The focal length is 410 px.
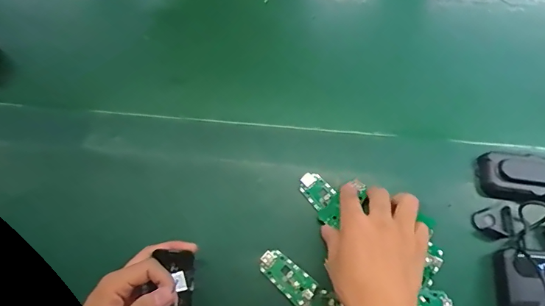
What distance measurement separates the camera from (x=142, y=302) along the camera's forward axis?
1.199 feet

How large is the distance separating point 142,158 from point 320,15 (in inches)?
24.31

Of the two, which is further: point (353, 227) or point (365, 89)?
point (365, 89)

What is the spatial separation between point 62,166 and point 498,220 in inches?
20.88

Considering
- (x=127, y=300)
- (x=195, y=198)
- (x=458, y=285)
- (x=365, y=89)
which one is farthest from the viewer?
(x=365, y=89)

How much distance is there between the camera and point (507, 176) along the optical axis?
471 millimetres

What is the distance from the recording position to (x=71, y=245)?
518mm

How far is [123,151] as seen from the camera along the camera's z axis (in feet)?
1.773

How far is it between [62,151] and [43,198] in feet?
0.215

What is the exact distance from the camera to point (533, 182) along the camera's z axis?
1.534 feet

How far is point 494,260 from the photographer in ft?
1.494

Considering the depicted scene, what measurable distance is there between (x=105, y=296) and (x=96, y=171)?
213 mm

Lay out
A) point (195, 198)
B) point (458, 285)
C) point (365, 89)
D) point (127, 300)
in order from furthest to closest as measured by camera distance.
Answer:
1. point (365, 89)
2. point (195, 198)
3. point (458, 285)
4. point (127, 300)

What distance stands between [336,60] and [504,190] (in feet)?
2.301

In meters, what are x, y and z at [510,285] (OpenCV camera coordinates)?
(0.237, 0.132, 0.427)

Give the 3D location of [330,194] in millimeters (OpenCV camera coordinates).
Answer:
(66, 48, 482)

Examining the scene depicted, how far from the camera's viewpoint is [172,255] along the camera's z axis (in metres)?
0.417

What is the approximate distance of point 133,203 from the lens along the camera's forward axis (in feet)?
1.734

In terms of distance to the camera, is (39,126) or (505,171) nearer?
(505,171)

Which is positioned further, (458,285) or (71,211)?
(71,211)

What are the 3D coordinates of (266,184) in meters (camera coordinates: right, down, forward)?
(-0.007, 0.037, 0.484)

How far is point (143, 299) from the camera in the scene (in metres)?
0.368

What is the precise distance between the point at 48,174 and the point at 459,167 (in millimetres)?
517
